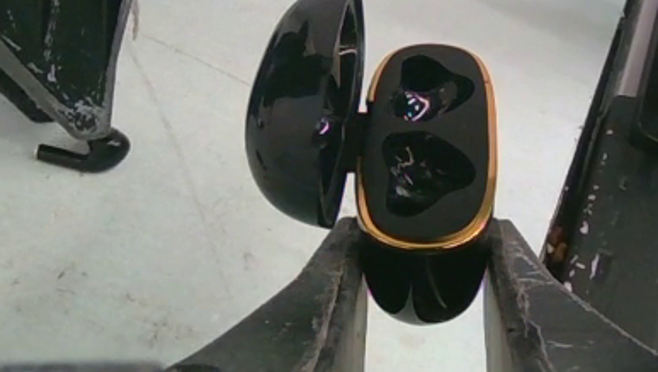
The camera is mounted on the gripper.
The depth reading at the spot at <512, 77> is 36.0 cm.
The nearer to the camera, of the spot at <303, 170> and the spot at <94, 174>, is the spot at <303, 170>.
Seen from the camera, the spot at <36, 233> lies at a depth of 26.4 cm.
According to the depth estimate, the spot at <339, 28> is 12.1 cm from the camera.
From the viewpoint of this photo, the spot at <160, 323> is 25.0 cm away.
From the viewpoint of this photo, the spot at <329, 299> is 10.2 cm away.
